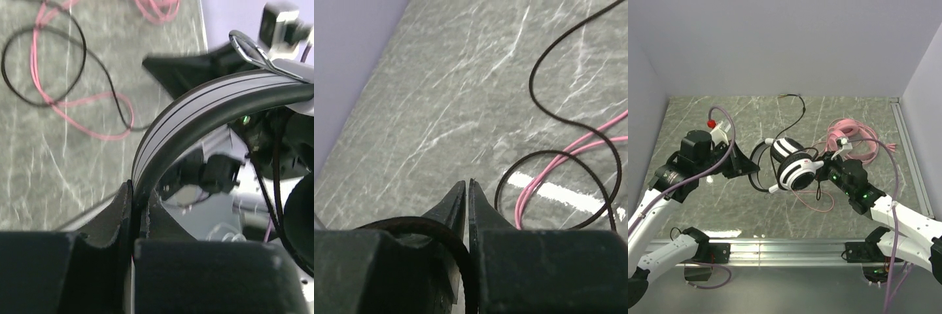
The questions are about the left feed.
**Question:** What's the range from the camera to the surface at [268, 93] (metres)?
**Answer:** 0.102 m

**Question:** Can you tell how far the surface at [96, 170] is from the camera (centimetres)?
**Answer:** 46.0 cm

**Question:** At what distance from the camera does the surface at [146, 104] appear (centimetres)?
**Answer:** 55.1 cm

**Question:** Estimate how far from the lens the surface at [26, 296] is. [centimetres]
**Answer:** 3.0 cm

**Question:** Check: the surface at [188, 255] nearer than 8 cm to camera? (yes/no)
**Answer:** yes

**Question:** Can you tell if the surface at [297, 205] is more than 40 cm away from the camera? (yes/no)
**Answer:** no

